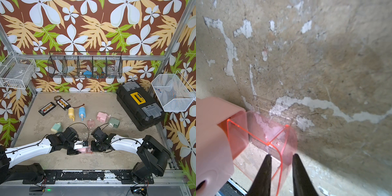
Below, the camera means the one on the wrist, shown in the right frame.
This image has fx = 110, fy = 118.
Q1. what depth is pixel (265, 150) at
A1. 12.7 cm.

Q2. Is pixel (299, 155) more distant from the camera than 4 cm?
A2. Yes.

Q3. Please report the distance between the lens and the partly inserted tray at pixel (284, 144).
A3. 11.3 cm.

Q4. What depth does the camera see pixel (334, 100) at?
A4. 8.3 cm.

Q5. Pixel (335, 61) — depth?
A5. 7.6 cm.

